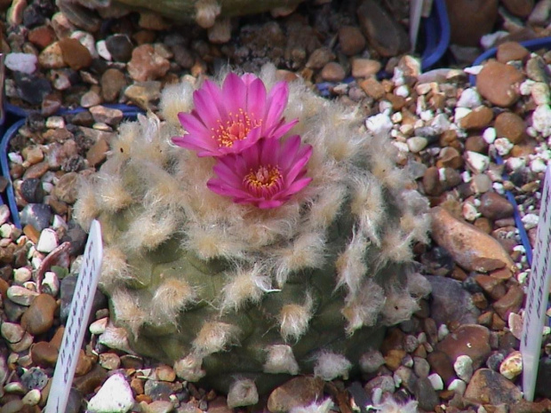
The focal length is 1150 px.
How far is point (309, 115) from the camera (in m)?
0.407
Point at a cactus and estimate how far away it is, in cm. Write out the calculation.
Location: (256, 252)
Opposite edges: (83, 226), (411, 258)
Size in the image = √((411 − 83)² + (258 − 226)²) = 330 px
Actual size ≈ 10.9 cm
Depth = focal length × actual size / size in the image = 1150 × 10.9 / 330 = 38.0 cm
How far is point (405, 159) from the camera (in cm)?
47.8
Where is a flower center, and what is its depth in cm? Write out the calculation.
Location: (235, 128)
Opposite edges: (213, 138), (260, 119)
Size in the image = √((260 − 213)² + (138 − 119)²) = 51 px
Actual size ≈ 1.7 cm
Depth = focal length × actual size / size in the image = 1150 × 1.7 / 51 = 38.3 cm
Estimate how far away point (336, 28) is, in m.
0.528
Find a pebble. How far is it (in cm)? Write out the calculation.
Location: (467, 242)
Opposite edges: (430, 213), (512, 267)
Size in the image = √((512 − 430)² + (267 − 213)²) = 98 px
Actual size ≈ 3.8 cm
Depth = focal length × actual size / size in the image = 1150 × 3.8 / 98 = 44.6 cm
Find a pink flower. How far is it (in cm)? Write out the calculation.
Location: (234, 115)
Opposite edges: (172, 138), (288, 95)
Size in the image = √((288 − 172)² + (138 − 95)²) = 124 px
Actual size ≈ 4.0 cm
Depth = focal length × actual size / size in the image = 1150 × 4.0 / 124 = 37.1 cm
